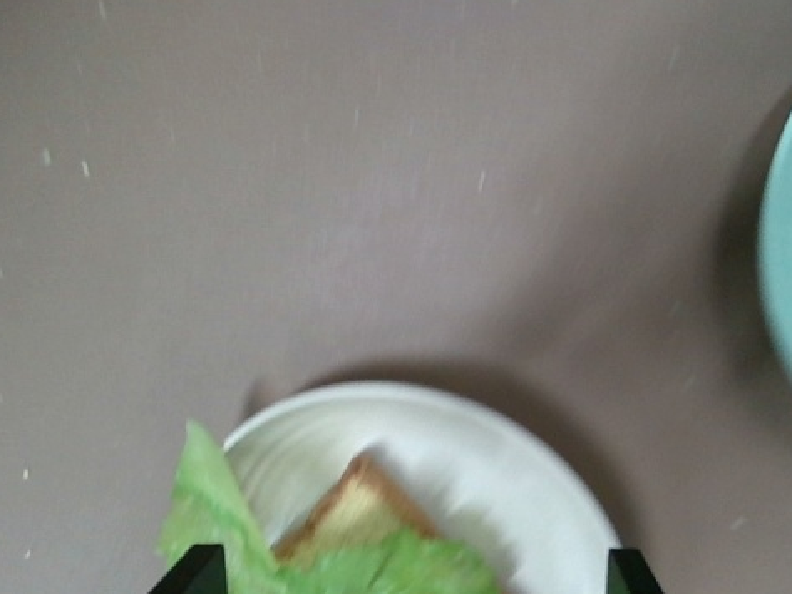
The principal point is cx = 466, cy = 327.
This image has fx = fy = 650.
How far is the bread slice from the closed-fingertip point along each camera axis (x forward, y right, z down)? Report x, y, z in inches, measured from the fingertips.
(4.2, -1.2, 0.6)
